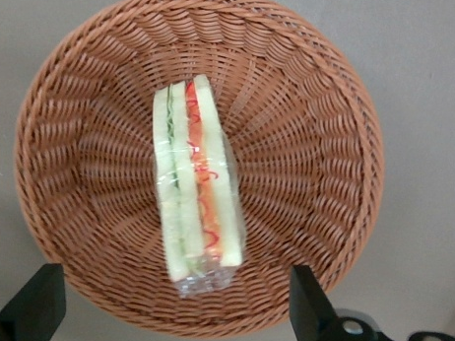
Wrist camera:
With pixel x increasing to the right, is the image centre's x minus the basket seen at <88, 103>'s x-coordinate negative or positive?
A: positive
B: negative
A
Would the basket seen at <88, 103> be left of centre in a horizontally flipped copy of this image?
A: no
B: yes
A
